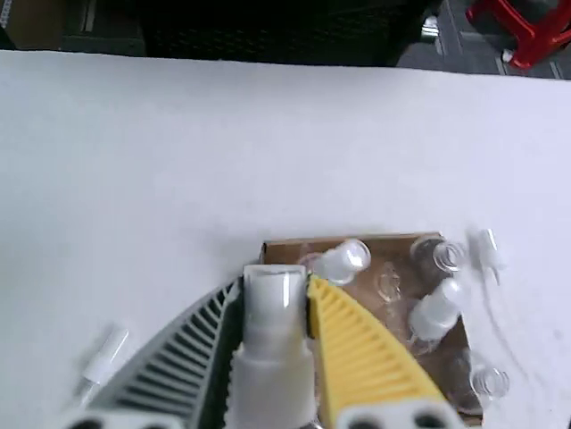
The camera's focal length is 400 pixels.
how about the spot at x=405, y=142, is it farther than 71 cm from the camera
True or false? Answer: False
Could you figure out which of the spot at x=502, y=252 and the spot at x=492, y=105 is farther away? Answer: The spot at x=492, y=105
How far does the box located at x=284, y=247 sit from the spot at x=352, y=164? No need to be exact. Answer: 15 cm
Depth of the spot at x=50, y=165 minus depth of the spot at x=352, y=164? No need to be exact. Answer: -6 cm
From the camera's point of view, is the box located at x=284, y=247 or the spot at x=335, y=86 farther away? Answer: The spot at x=335, y=86
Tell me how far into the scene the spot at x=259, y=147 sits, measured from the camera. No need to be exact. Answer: 42 cm
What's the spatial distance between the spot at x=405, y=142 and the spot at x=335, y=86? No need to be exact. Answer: 10 cm
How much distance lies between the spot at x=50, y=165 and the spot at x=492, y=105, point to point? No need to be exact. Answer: 49 cm
